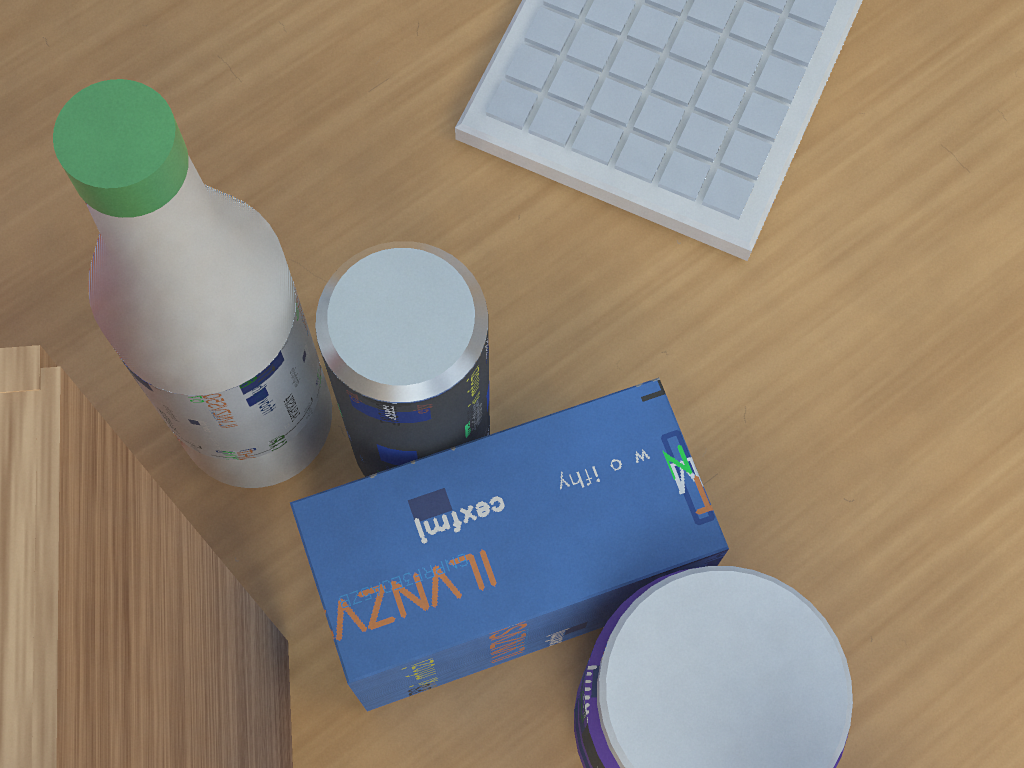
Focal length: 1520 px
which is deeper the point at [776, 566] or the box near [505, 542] the point at [776, 566]
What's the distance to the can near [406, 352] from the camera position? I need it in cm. about 46.0 cm
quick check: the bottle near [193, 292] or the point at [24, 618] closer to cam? the point at [24, 618]
